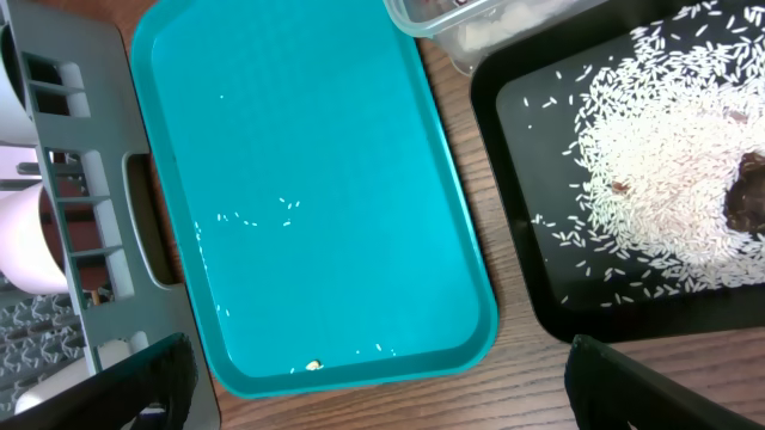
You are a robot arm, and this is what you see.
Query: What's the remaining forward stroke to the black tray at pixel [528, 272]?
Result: Approx. 15.4 cm
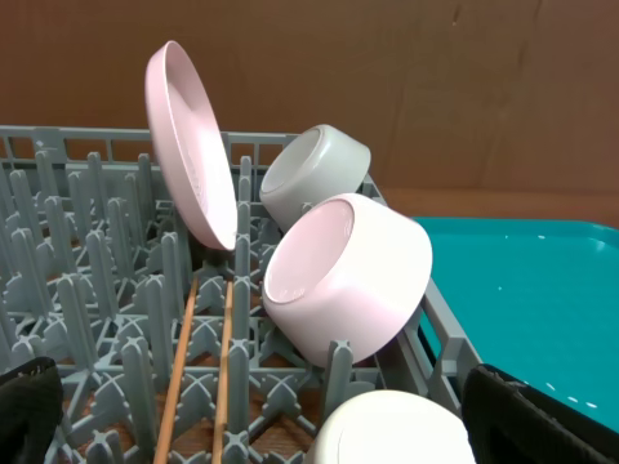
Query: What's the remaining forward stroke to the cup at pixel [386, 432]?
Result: Approx. 3.9 cm
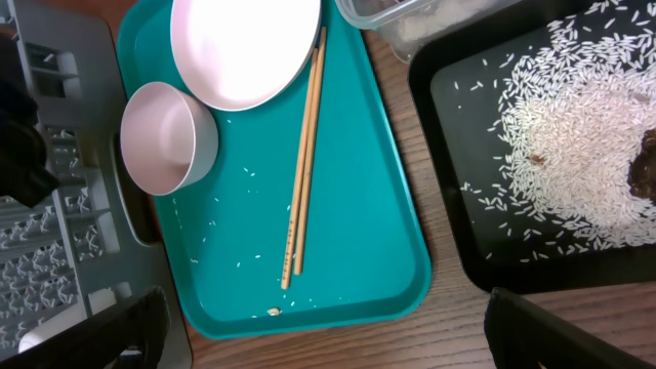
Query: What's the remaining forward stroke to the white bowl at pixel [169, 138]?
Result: Approx. 30.8 cm
